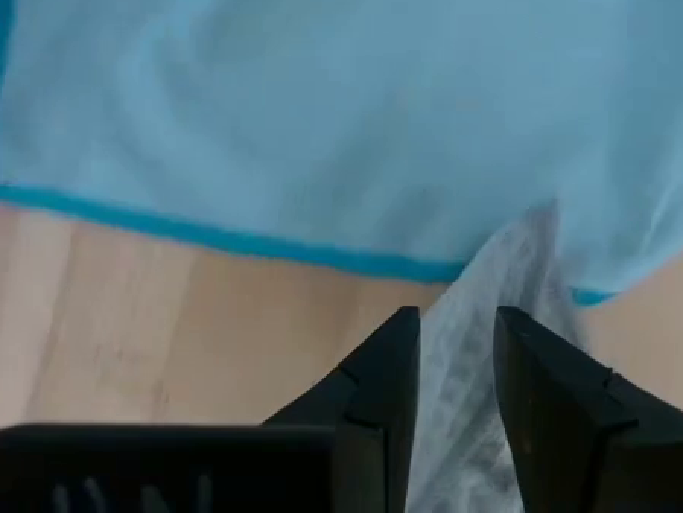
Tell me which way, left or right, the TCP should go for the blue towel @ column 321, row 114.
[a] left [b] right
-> a
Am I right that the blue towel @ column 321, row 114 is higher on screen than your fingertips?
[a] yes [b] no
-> a
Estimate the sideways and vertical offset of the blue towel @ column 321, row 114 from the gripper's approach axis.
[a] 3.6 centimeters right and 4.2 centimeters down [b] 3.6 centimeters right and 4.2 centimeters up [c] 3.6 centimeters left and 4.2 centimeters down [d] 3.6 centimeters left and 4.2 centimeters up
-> d
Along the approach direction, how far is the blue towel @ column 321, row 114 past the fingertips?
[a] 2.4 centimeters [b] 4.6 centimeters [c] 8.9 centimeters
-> b
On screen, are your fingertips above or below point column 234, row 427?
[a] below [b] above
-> b
